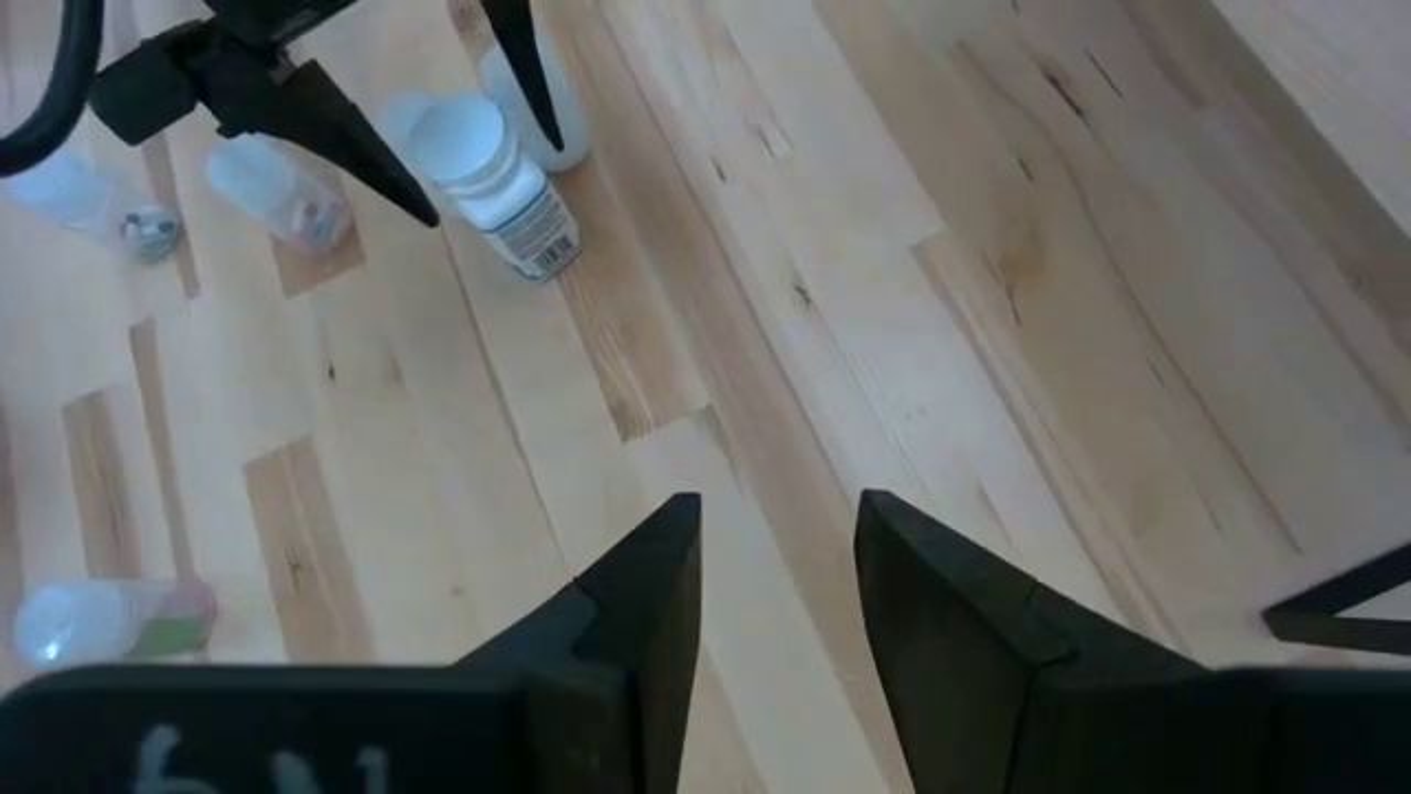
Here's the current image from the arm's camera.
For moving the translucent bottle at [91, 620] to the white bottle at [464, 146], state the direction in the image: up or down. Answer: Up.
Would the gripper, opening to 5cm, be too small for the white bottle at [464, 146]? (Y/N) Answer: N.
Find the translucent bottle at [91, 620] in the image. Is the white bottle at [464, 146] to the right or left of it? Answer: Right.
